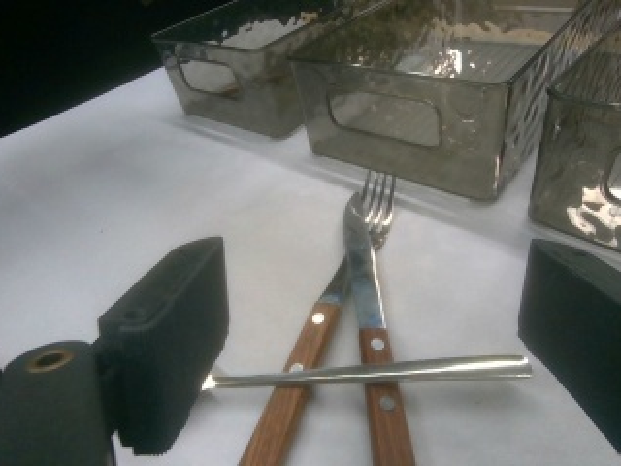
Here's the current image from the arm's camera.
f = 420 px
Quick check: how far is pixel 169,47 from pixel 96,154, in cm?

12.2 centimetres

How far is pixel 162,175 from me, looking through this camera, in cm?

35.6 centimetres

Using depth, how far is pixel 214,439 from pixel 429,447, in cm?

8.9 centimetres

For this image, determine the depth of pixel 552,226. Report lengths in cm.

22.1 centimetres

